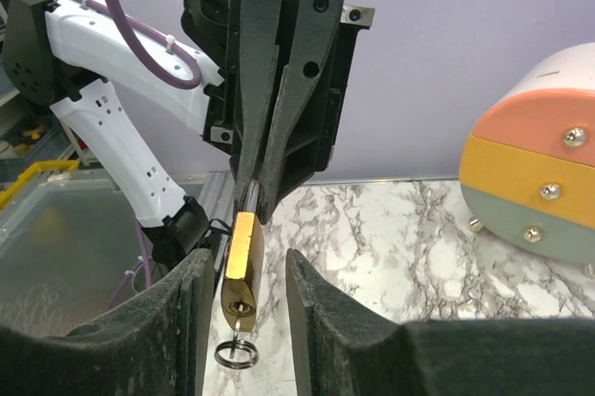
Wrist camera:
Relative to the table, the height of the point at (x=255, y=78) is 39.9 cm.
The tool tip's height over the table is 36.0 cm.
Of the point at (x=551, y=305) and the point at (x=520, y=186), the point at (x=520, y=186) is higher.
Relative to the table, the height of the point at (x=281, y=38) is 41.0 cm.
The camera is 46.8 cm above the table.
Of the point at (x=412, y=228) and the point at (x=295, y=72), the point at (x=412, y=228) is lower.
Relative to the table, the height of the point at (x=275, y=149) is 37.7 cm.
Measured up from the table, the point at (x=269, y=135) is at 37.9 cm.
